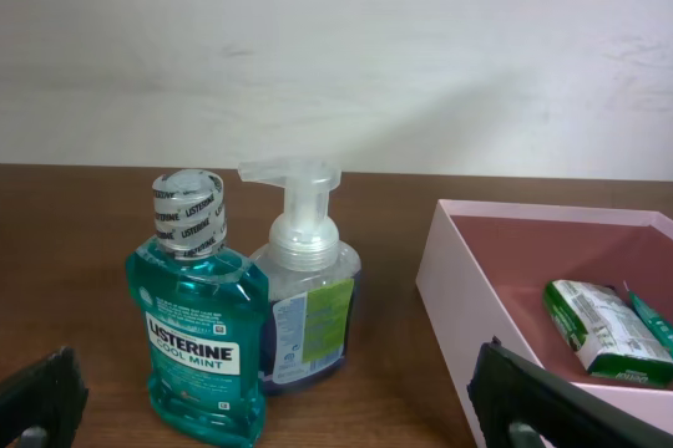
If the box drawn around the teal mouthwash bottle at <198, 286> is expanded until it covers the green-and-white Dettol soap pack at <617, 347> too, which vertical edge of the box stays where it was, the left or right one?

left

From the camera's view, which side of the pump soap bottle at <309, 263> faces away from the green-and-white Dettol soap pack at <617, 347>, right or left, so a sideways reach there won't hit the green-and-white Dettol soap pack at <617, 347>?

left

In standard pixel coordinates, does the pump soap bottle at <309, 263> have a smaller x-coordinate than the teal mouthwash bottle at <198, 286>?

no

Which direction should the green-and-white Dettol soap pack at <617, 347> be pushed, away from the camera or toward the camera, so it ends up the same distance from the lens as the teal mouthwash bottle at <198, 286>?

toward the camera

